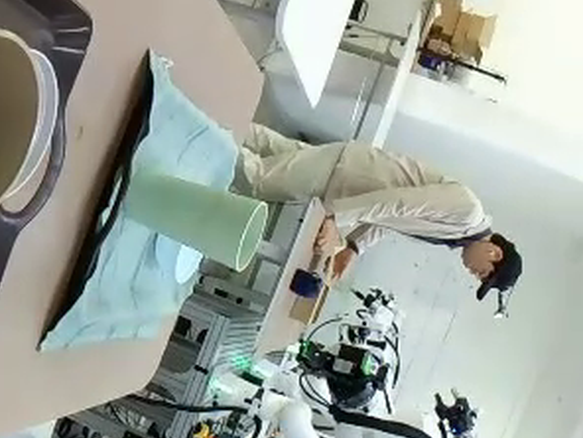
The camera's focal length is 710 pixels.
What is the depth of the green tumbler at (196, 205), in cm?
85.0
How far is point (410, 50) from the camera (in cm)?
380.7
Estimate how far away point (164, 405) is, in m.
2.703
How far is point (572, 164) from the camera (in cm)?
395.2
